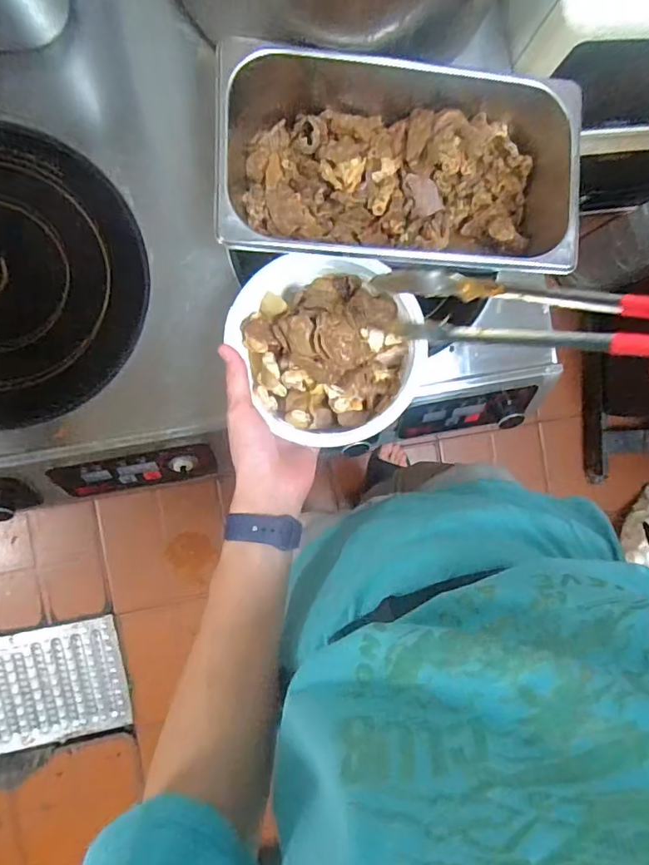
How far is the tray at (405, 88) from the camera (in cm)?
49.9
